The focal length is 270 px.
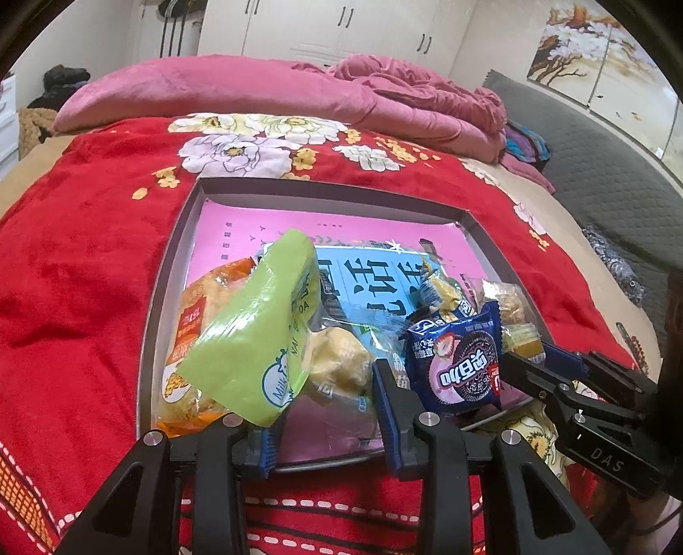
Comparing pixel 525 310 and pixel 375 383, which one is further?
pixel 525 310

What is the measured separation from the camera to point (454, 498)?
4.4 cm

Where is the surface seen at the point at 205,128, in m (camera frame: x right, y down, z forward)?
(-0.215, -0.244, 0.354)

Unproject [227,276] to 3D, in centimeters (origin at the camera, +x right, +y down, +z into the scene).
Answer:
(-6.4, -0.1, 14.5)

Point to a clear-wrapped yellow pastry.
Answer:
(335, 362)

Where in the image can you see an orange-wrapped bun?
(197, 331)

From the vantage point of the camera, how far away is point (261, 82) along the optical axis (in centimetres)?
45.5

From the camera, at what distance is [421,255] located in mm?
263

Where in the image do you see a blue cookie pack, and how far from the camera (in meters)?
[460,362], 0.136 meters

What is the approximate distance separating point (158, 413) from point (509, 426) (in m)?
0.23

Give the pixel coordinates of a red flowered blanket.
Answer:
(73, 269)

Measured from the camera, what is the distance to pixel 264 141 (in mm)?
326

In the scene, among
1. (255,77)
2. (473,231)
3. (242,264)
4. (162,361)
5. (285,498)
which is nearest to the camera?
(285,498)

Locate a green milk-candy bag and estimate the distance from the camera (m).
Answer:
(260, 331), 0.078 m

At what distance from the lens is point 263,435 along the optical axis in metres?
0.07

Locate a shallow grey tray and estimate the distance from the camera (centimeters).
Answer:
[166, 277], 14.5 centimeters

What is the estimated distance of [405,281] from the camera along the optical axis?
228mm

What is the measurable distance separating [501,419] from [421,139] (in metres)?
0.69

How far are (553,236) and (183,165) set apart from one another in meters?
0.75

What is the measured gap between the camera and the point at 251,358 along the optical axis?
0.07 m

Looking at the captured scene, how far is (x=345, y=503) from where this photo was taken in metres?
0.10

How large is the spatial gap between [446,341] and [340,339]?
6.9 cm

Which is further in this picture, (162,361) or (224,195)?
(224,195)
